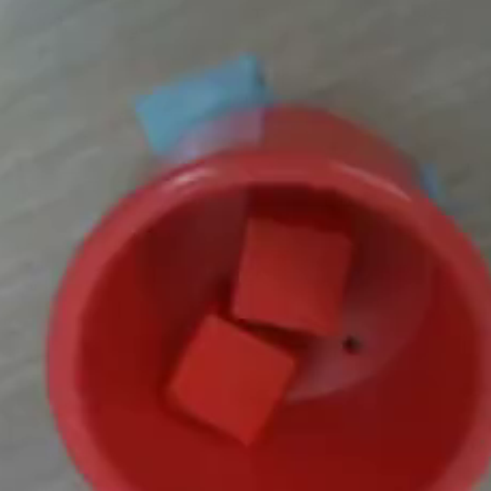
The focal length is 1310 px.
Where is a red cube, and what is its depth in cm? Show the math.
Pixel: (231, 380)
Edge pixels: (183, 355), (277, 404)
Span in pixels = sqrt((277 - 183)^2 + (404 - 355)^2) = 106 px
Actual span ≈ 2.5 cm
Depth = focal length * actual span / span in pixels = 1310 * 2.5 / 106 = 30.9 cm
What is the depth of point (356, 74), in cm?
32.5
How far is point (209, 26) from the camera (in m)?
0.324
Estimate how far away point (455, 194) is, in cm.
33.3
